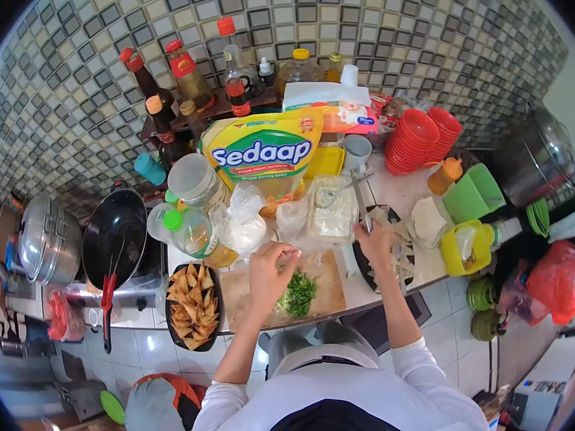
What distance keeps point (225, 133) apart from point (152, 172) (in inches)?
9.98

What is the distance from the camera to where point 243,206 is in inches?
13.31

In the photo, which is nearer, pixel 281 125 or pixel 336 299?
pixel 281 125

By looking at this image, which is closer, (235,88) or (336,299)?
(235,88)

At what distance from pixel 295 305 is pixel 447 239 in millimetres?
409

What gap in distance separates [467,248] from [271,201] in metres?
0.492

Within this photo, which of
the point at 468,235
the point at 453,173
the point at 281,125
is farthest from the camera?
the point at 453,173

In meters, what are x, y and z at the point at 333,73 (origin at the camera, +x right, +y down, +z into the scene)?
(0.110, -0.350, 0.454)

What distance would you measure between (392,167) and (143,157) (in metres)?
0.629

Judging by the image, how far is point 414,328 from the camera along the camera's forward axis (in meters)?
0.322

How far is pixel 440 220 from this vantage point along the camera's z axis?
19.22 inches

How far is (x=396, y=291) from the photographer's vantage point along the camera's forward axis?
1.178ft

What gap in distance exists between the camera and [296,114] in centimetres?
31.4

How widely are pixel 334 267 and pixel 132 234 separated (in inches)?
25.61

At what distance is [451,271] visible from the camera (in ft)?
1.414

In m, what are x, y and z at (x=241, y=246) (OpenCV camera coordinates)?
(-0.095, 0.062, 0.442)

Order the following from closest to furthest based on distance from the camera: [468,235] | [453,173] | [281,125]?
[281,125] → [468,235] → [453,173]

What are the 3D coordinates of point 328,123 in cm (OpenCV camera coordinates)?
(7.5, -17.3, 38.4)

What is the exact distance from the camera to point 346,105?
378 mm

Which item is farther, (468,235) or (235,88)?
(468,235)

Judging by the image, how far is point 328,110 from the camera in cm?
38.0

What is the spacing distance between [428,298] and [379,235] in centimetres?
122.8

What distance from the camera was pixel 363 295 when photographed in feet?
1.575
